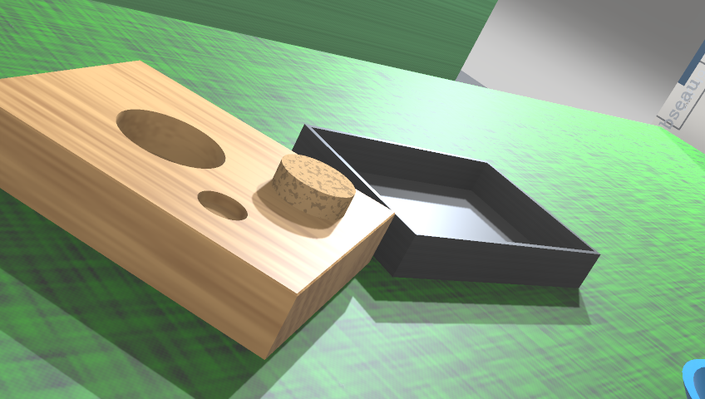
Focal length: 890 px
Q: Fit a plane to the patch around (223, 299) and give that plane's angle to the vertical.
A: 0 degrees
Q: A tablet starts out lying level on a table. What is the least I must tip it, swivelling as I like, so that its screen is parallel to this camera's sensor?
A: 70 degrees
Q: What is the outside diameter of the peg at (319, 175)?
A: 3 cm
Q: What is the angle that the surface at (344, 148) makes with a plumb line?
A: 0 degrees
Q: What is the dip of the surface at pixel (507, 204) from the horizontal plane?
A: 90 degrees
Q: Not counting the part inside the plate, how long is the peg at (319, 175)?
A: 1 cm
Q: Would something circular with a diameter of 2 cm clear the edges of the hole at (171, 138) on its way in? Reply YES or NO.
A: YES
